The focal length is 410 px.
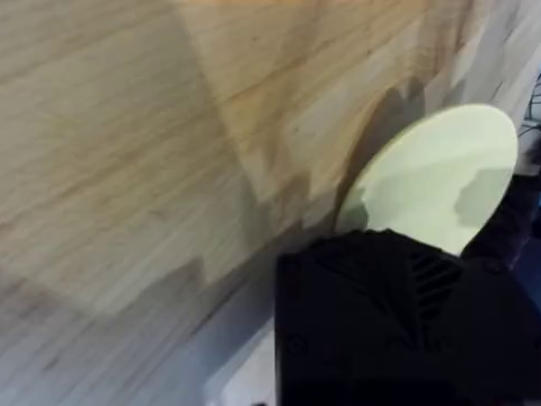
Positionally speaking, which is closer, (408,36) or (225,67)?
(225,67)

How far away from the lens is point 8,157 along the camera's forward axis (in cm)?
6.8

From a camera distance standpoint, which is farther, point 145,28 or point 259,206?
point 259,206

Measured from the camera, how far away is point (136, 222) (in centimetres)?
9.6

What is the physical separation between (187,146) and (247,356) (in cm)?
10.5

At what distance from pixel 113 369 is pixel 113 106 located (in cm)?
6.9

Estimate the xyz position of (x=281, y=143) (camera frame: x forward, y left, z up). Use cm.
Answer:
(13.4, -0.3, 1.9)

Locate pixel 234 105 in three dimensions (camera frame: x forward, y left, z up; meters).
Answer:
(0.109, 0.009, 0.026)

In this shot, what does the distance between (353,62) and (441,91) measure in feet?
0.43

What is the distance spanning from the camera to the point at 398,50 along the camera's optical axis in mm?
184

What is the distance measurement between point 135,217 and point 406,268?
111 mm

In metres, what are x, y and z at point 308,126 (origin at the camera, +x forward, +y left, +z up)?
(0.144, -0.013, 0.027)

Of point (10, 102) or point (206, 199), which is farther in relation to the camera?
point (206, 199)

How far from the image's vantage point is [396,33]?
0.579 ft

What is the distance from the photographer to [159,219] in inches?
3.99

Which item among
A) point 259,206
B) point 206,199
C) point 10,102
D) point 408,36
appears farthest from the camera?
point 408,36

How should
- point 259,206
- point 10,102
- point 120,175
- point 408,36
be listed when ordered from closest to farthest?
point 10,102 → point 120,175 → point 259,206 → point 408,36

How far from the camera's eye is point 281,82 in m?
0.12

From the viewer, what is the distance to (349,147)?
17.8cm

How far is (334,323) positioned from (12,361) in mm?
90

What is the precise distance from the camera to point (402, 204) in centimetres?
19.9

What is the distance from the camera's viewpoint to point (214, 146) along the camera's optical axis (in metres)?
0.11

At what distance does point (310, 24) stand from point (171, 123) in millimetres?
58
